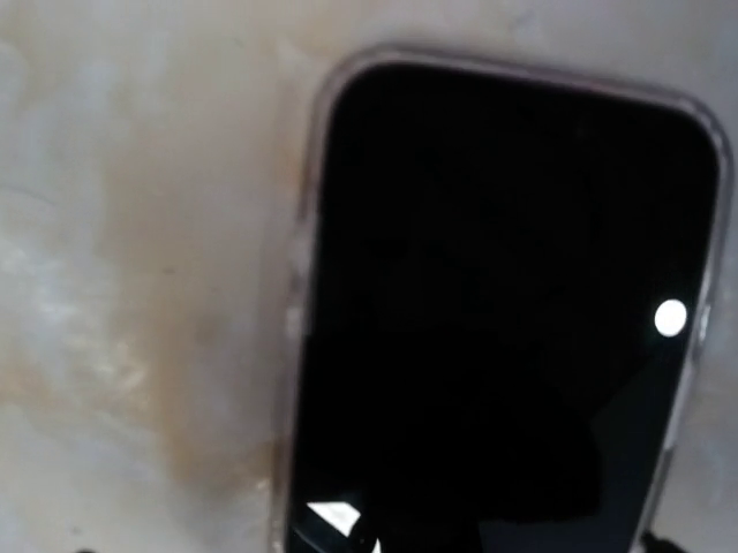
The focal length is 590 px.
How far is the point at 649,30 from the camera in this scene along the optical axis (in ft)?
0.333

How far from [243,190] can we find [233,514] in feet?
0.214

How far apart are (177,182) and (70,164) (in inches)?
0.83

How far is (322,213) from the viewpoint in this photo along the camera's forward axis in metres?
0.096

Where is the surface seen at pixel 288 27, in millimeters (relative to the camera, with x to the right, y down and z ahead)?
(-13, -44, 99)

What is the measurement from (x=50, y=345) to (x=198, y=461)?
0.123 ft

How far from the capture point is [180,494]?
11.3cm

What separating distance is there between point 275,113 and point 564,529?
9.8 centimetres

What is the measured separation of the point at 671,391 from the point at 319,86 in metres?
0.087

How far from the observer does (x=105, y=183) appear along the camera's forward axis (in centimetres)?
10.2

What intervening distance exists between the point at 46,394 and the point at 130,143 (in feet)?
0.174

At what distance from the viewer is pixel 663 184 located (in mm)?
97

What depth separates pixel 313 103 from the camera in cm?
10.2

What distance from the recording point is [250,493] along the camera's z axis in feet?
0.373

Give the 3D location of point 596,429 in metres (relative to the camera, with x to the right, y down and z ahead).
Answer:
(0.044, 0.029, 0.105)

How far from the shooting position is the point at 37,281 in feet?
0.344

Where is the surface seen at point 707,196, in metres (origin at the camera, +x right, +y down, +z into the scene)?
(0.063, -0.015, 0.098)

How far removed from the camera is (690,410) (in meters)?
0.115
